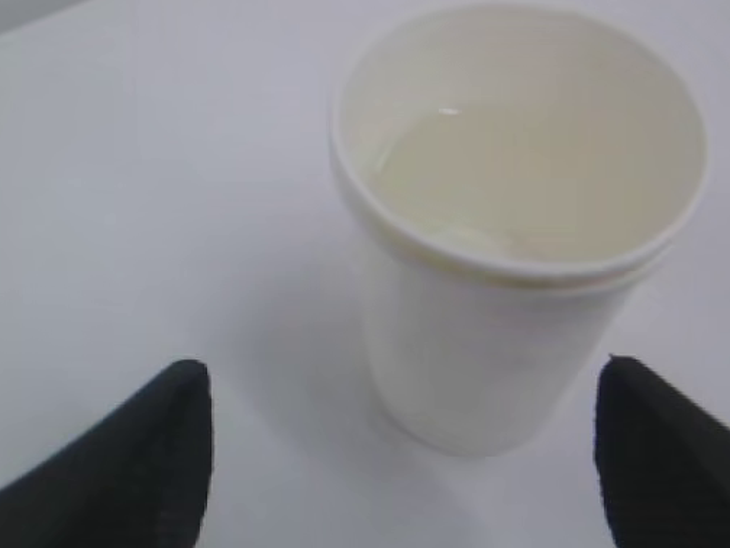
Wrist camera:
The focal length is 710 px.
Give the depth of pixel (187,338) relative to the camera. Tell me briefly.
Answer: Approximately 20.1 centimeters.
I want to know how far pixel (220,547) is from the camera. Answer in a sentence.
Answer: It's roughly 16.7 centimeters from the lens.
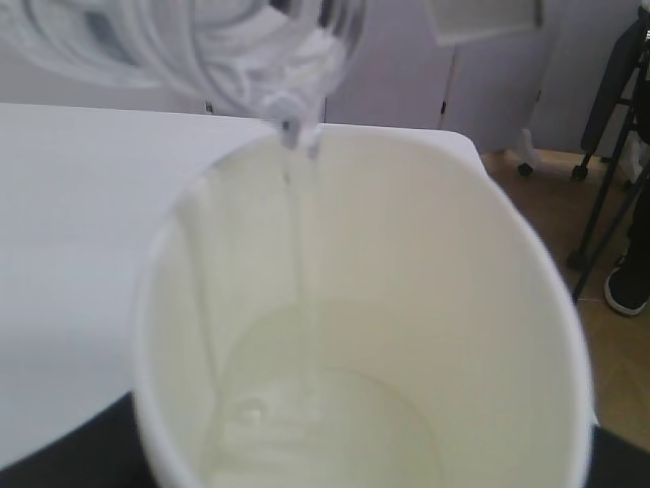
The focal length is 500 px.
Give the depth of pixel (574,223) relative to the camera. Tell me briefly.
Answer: Approximately 128.6 centimeters.
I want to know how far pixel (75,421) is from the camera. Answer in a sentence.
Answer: It's roughly 25.3 centimeters from the lens.
